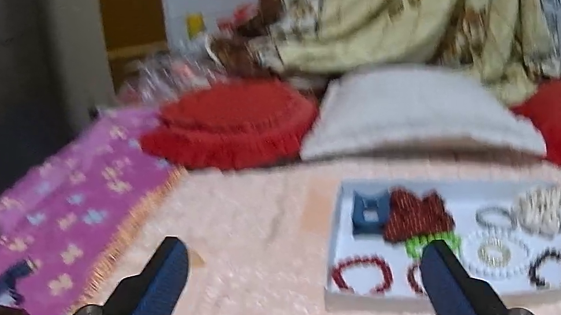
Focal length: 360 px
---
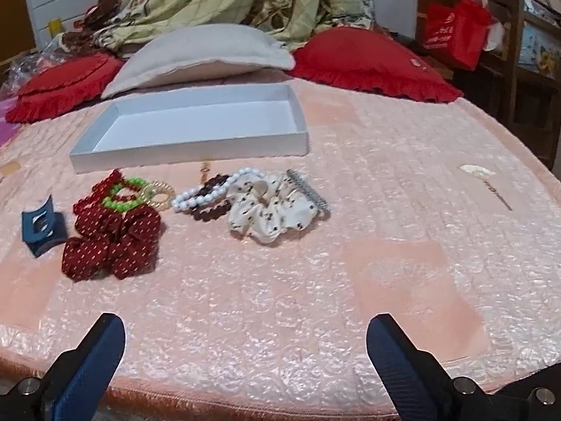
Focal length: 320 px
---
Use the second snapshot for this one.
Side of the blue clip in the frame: left.
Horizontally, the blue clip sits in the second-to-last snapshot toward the right.
